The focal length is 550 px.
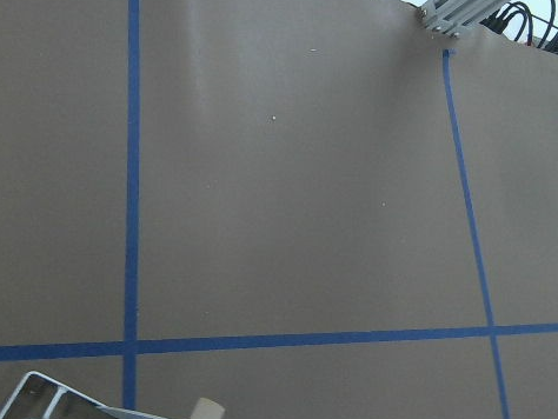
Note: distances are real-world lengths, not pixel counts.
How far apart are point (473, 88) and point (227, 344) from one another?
1.544ft

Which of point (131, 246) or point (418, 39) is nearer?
point (131, 246)

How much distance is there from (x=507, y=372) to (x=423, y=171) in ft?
0.777

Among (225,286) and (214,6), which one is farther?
(214,6)

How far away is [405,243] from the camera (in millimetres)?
582

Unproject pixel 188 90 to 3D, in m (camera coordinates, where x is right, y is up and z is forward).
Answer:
(-0.083, 0.110, 0.499)

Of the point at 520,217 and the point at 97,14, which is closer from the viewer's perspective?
the point at 97,14

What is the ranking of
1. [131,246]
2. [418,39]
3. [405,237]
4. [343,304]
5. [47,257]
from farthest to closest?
[418,39] > [405,237] > [343,304] > [131,246] > [47,257]

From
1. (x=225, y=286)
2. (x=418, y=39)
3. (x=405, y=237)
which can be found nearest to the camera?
(x=225, y=286)

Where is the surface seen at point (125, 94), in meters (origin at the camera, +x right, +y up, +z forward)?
(-0.133, 0.099, 0.466)

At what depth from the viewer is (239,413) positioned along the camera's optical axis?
44.4 cm

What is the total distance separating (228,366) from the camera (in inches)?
17.70

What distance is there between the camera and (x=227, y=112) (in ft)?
1.684

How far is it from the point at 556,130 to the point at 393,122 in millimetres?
302

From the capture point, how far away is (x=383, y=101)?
0.621 metres

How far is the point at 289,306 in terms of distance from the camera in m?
0.492

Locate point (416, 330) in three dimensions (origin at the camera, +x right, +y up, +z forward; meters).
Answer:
(0.138, -0.121, 0.558)

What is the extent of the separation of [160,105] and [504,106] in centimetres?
47.7

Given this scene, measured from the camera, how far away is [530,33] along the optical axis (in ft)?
2.872

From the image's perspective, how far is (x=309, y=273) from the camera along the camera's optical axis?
512 millimetres

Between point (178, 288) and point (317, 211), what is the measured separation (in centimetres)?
16.3

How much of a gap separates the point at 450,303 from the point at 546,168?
10.94 inches

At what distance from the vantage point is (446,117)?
0.668m
